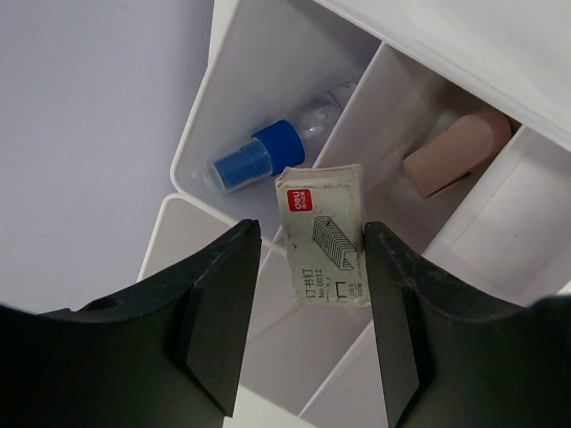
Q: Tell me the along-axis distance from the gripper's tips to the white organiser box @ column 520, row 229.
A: The white organiser box @ column 520, row 229 is 3.8cm ahead.
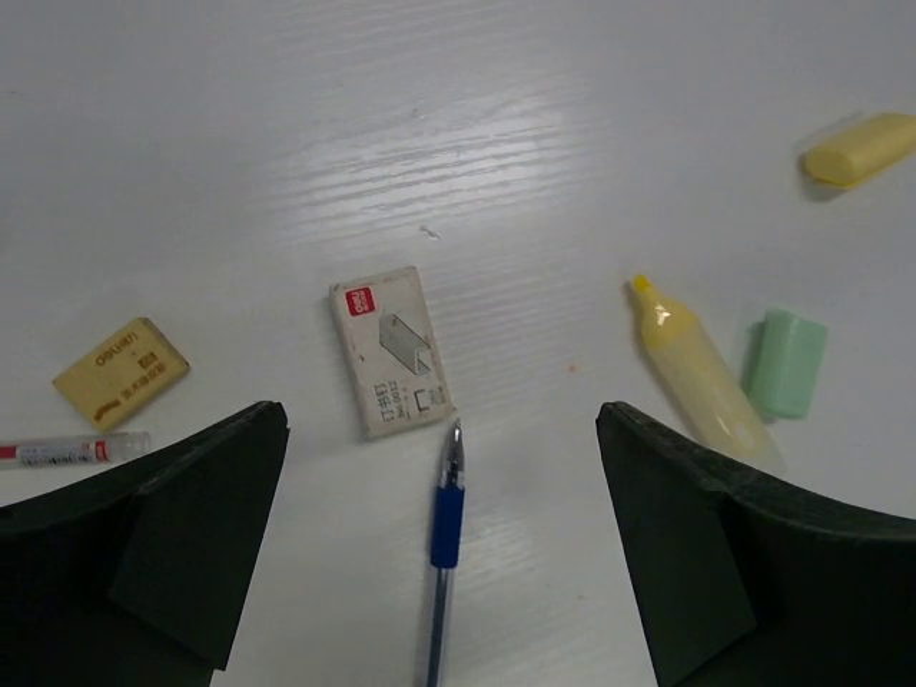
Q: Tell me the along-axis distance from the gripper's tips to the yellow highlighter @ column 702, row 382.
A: The yellow highlighter @ column 702, row 382 is 4.6cm ahead.
